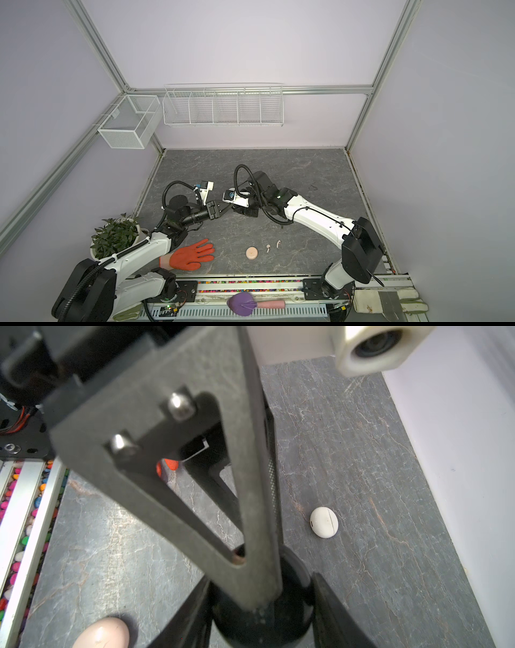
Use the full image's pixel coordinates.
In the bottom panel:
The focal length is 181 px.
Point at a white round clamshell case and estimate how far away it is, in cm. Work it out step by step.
Position in the image: (324, 522)
Edge pixels: (310, 526), (337, 518)
Span in the image = √((337 - 310)² + (526 - 518)²) = 28 px
Physical span ≈ 5.0 cm
Distance = focal length × physical span / span in the image = 181 × 5.0 / 28 = 32.3 cm
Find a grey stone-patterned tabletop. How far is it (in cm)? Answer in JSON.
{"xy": [362, 459], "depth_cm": 41.1}
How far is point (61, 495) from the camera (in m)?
0.238
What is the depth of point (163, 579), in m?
0.234
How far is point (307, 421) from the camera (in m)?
0.404
